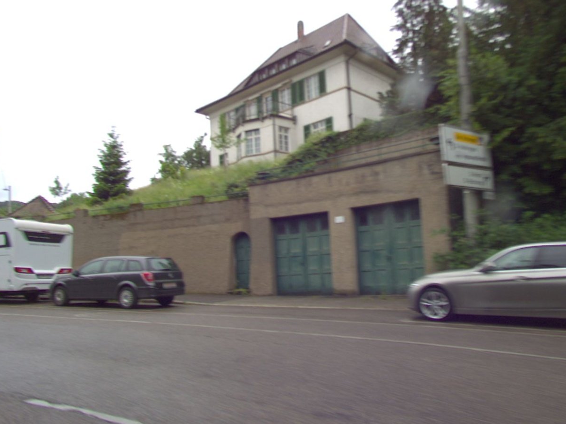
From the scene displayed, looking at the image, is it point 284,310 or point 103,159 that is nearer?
point 284,310

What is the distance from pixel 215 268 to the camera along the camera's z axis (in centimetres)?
1785

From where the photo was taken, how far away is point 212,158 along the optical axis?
124 ft

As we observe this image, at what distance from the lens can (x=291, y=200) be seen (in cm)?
1644

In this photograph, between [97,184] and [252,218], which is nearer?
[252,218]

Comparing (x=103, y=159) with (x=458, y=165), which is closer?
(x=458, y=165)

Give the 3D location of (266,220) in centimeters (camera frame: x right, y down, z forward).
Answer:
(-61, 33, 1690)

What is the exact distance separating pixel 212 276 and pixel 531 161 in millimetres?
11485

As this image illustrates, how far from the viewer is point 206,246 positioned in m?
18.2

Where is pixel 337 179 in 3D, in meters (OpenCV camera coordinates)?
(1.79, -1.04, 15.47)

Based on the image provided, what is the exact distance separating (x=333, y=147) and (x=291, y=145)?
6843mm

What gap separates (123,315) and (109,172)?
52.9ft

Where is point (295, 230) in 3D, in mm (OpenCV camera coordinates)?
(442, 646, 16505)

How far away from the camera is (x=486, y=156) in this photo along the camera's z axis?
13.0 metres

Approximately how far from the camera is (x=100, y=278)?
13483 mm

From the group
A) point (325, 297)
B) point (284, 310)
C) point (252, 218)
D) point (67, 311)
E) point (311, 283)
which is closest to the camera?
point (284, 310)

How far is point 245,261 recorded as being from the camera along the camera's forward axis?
702 inches

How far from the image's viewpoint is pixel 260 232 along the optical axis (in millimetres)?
16936

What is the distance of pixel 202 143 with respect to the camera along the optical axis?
143 ft

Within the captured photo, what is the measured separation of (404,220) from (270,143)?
1710cm

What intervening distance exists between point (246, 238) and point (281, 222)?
4.82 feet

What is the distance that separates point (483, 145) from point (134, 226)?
13.8 meters

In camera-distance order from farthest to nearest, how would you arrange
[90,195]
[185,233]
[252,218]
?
[90,195] → [185,233] → [252,218]
